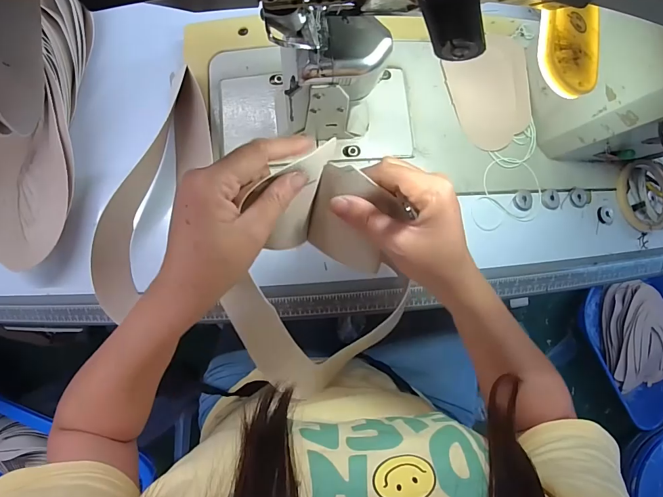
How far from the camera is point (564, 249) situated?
0.430 meters

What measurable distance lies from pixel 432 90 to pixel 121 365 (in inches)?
15.92

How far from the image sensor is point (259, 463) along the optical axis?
8.43 inches

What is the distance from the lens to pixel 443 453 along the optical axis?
0.238m

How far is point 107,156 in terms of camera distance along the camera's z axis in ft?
1.401

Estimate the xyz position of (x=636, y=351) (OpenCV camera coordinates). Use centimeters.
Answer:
(100.5, 33.5, 105.7)

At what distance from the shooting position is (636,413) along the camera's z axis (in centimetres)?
99.5

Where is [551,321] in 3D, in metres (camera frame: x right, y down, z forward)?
(0.715, 0.235, 1.198)

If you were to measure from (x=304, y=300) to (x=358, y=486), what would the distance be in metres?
0.225

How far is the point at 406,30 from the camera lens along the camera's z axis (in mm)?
426

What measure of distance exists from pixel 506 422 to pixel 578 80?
22.3 cm

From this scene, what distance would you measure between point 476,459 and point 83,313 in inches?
16.43

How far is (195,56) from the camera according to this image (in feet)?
1.363

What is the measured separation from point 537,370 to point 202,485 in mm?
284

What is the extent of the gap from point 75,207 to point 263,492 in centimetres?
37.8

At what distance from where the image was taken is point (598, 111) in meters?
0.306

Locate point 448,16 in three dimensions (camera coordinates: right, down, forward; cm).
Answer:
(4.0, -7.5, 11.6)

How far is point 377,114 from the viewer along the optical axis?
415 mm
